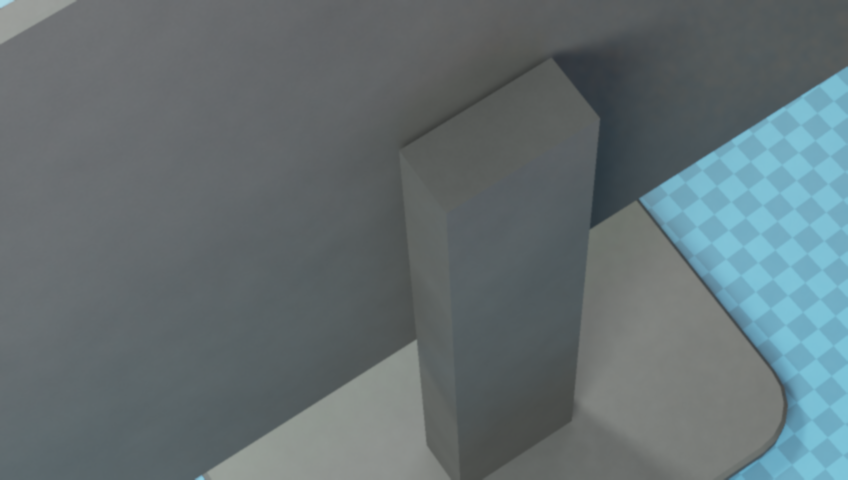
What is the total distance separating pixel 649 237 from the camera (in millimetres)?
924

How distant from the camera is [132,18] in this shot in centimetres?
50.1

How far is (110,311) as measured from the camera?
0.618 m

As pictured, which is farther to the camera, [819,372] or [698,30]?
[819,372]

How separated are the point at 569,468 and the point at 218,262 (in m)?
0.289

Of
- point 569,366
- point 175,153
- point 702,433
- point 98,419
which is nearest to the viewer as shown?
point 175,153

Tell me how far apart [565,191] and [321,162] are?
3.62 inches

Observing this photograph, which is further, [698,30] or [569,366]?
[569,366]

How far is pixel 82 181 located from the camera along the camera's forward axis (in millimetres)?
549

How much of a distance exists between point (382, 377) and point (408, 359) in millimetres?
13

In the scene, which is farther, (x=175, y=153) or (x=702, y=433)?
(x=702, y=433)

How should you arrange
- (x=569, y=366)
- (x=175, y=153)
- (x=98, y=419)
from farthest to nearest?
(x=569, y=366) → (x=98, y=419) → (x=175, y=153)

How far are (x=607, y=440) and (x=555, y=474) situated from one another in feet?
0.085

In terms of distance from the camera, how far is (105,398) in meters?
0.665

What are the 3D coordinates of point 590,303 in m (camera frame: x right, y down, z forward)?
(0.070, 0.027, 0.912)

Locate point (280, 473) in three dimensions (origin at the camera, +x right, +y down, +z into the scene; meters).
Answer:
(-0.058, 0.095, 0.886)

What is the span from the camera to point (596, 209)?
0.788 m

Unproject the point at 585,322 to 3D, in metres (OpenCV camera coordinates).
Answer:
(0.068, 0.034, 0.909)

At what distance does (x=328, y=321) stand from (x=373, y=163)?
95 mm

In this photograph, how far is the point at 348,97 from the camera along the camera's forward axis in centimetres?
59.9

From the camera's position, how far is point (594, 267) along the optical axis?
36.17 inches

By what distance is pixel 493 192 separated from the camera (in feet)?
2.107

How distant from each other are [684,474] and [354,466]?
134mm
